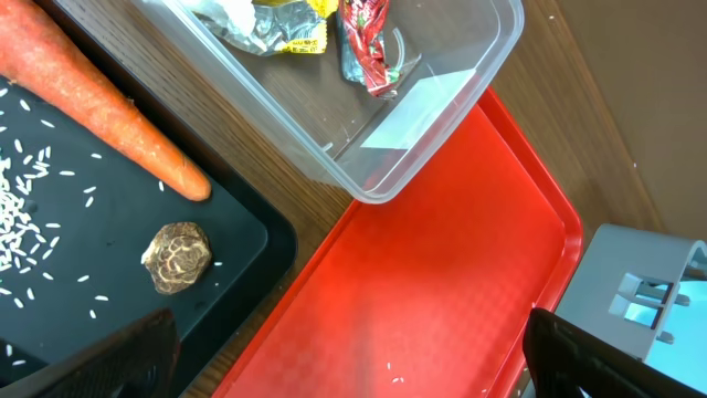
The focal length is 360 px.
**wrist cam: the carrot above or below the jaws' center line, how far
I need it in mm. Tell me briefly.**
Around 55 mm up, I think.

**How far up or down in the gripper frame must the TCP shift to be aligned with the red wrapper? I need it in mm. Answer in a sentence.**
Go 62 mm up.

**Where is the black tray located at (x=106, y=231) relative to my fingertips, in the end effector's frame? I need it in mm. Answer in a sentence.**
You'd move 156 mm left, 44 mm down and 121 mm forward.

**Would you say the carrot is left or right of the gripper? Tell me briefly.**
Left!

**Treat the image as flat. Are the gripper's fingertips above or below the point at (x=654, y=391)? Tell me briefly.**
In the image, the gripper's fingertips are above the point at (x=654, y=391).

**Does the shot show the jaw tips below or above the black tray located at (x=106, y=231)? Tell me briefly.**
The jaw tips appear below the black tray located at (x=106, y=231) in the shot.

